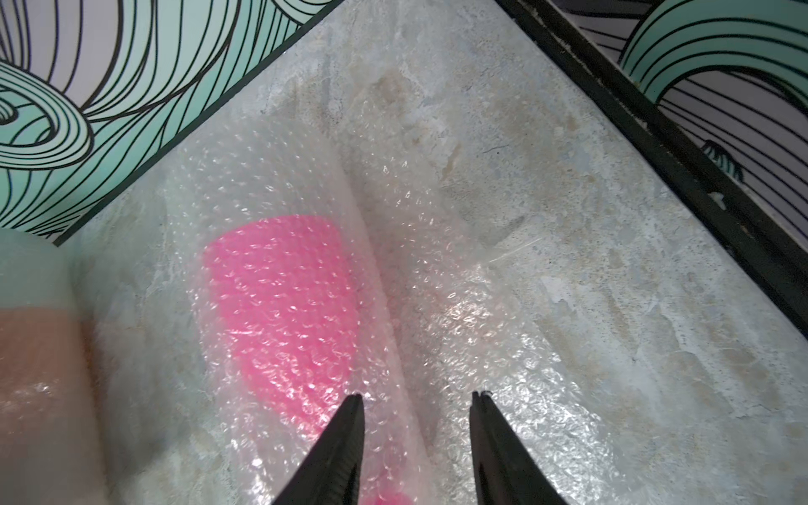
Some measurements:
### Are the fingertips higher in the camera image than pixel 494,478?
yes

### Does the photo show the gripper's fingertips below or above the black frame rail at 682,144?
below

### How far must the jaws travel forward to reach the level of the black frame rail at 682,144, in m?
0.142

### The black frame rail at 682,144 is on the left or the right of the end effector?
right

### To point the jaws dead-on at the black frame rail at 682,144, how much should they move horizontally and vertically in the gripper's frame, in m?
0.186 right, 0.062 up

